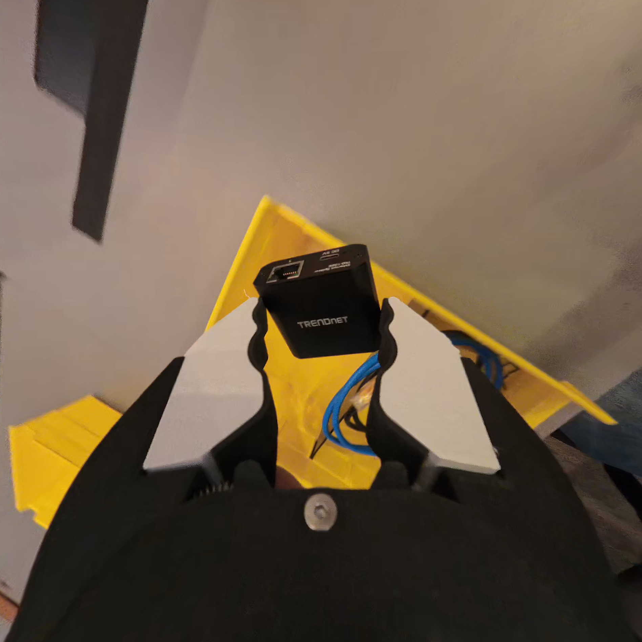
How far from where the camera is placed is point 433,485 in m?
0.063

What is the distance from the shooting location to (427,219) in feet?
0.852

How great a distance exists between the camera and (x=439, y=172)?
0.806ft

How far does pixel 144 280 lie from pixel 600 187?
1.591ft

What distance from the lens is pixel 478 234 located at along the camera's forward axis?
9.98 inches

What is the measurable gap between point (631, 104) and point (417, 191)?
0.511 ft

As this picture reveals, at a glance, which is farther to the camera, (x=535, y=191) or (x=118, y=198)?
(x=118, y=198)

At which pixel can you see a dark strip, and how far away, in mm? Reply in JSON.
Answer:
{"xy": [99, 113], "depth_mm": 304}

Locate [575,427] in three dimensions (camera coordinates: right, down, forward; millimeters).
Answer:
(306, 127, 327)

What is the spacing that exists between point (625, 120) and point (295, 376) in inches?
14.69

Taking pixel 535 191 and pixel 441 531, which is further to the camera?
pixel 535 191

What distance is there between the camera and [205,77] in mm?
267

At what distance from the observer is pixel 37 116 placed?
12.72 inches

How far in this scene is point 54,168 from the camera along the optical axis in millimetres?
340

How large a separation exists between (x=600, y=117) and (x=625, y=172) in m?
0.047

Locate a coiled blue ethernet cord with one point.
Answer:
(339, 399)

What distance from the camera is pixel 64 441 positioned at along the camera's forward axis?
0.393 m

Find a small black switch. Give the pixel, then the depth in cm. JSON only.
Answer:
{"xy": [321, 303], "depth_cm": 12.8}

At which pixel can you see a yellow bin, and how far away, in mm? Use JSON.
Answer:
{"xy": [303, 394], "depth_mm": 355}

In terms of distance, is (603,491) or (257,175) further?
(603,491)

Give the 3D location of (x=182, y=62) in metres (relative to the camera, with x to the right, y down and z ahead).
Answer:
(-0.135, -0.251, 0.268)
